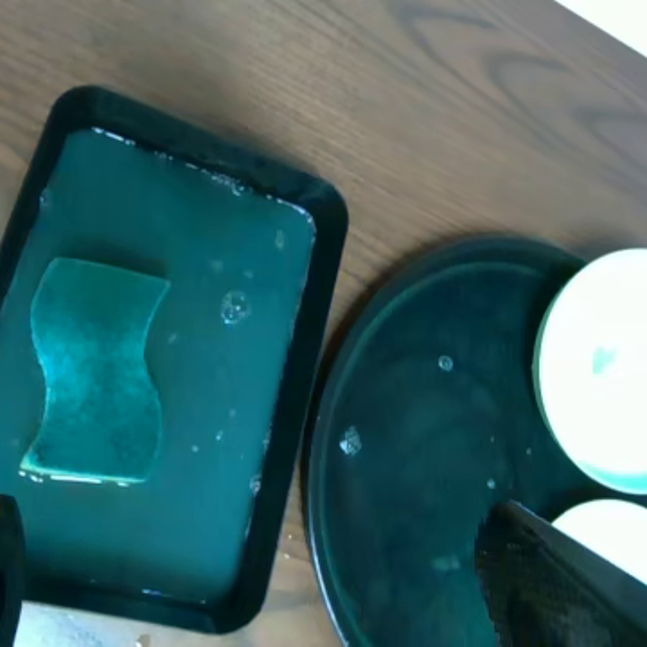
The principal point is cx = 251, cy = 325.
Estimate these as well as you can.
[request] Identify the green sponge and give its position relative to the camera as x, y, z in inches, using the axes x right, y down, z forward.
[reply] -3.3, -0.5, 12.5
